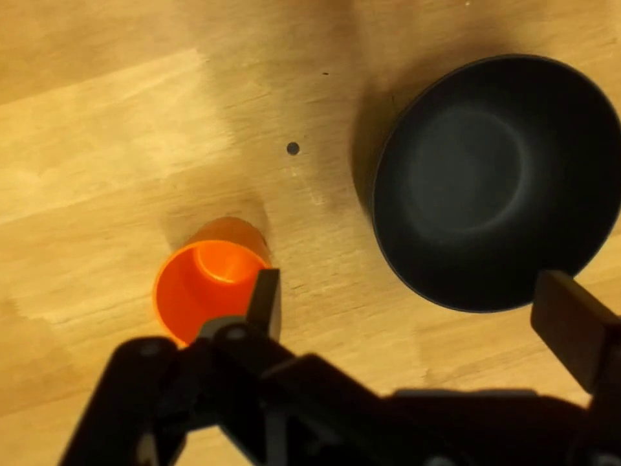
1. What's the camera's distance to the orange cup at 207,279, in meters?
0.367 m.
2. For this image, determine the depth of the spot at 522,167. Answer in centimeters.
35.9 cm from the camera.
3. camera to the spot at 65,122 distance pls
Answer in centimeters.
Estimated at 33.5 cm.
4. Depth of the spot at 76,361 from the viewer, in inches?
Somewhere near 15.5 in.
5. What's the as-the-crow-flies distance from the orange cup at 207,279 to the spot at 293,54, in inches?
It comes to 7.0 in.
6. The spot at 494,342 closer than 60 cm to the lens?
Yes.
